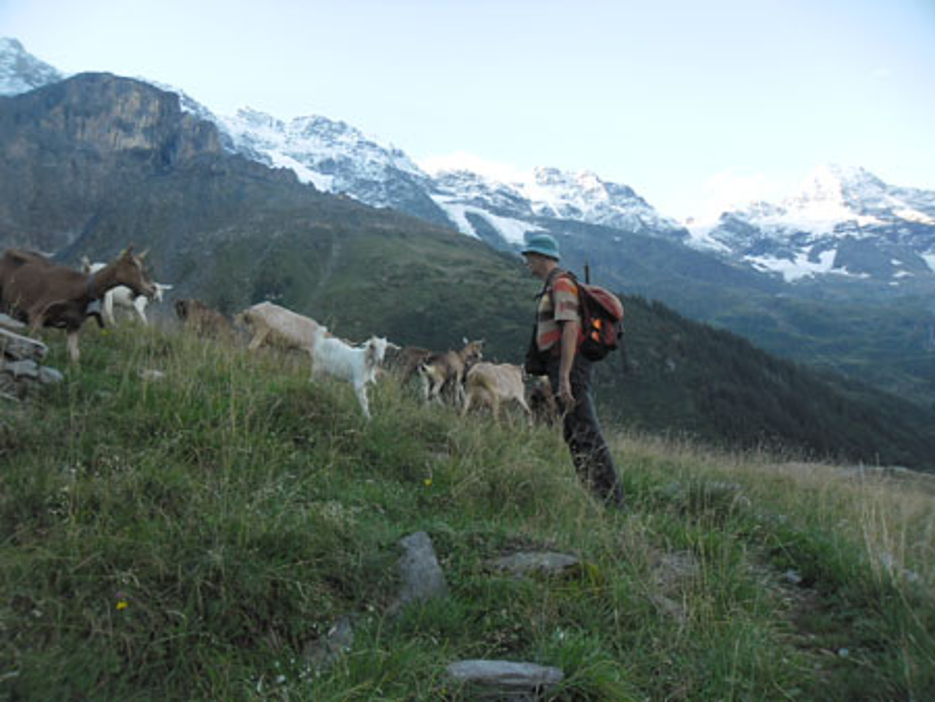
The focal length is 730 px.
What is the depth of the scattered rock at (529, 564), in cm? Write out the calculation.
Opposite edges: (489, 563), (580, 563)
Physical size ~ 40.1 cm
Size in the image = 580 - 489 = 91 px
Depth = focal length * physical size / size in the image = 730 * 40.1 / 91 = 321.7 cm
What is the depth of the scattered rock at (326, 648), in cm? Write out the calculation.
Opposite edges: (305, 666), (353, 625)
Physical size ~ 20.3 cm
Size in the image = sqrt((353 - 305)**2 + (666 - 625)**2) = 63 px
Depth = focal length * physical size / size in the image = 730 * 20.3 / 63 = 235.2 cm
